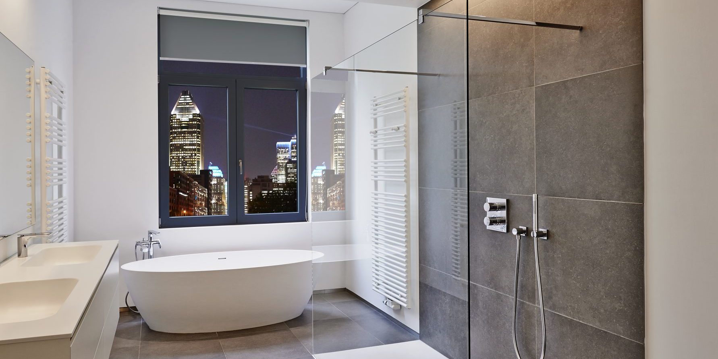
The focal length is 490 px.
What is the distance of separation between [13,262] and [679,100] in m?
3.12

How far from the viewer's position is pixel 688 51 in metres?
1.94

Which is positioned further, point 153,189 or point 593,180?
point 153,189

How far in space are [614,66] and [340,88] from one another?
1.39 metres

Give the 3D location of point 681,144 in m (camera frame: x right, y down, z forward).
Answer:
(1.19, -0.13, 1.98)

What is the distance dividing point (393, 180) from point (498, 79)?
910mm

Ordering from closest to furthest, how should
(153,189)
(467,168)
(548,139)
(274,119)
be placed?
(467,168) → (548,139) → (153,189) → (274,119)

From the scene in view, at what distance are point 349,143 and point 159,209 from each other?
2694mm

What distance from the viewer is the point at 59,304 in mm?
2070

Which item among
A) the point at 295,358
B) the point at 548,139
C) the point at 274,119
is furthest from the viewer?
the point at 274,119

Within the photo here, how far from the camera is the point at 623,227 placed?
2220mm

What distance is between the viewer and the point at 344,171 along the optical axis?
9.50 ft

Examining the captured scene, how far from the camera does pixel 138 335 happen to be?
3874mm

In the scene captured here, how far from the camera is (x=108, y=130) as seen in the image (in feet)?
14.6

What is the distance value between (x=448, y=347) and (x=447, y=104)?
1.06 m

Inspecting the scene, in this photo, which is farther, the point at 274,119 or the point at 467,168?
the point at 274,119

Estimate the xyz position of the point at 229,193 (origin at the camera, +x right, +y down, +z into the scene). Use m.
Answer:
(-1.36, 0.14, 5.04)

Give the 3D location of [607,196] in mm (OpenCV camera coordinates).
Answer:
(1077, 74, 2285)

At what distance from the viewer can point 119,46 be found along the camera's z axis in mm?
4503

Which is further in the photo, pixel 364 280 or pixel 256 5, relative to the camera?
pixel 256 5

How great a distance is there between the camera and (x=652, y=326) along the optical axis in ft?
6.87

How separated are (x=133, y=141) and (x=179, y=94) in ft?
2.36

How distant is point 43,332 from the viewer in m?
1.39
